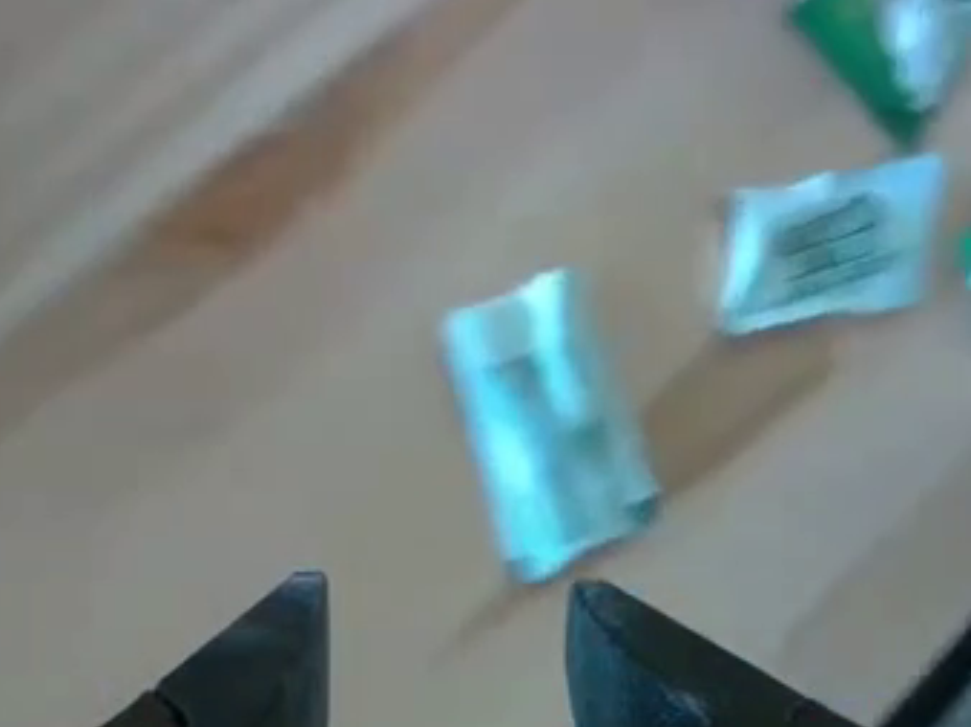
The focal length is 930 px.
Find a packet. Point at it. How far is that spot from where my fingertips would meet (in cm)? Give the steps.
Where the fingertips would meet: at (461, 627), depth ≈ 11.0 cm
Packet: at (823, 237), depth ≈ 20.7 cm
Ahead = object depth − fingertip depth = 20.7 − 11.0 = 9.7 cm
Right of the fingertips ≈ 9.0 cm
Down from the fingertips ≈ -7.0 cm
Total distance = √(ahead² + right² + down²) = √(9.7² + 9.0² + (-7.0)²) = 15.0 cm
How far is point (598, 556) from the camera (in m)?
0.21
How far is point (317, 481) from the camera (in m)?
0.17
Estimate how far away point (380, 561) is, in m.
0.18
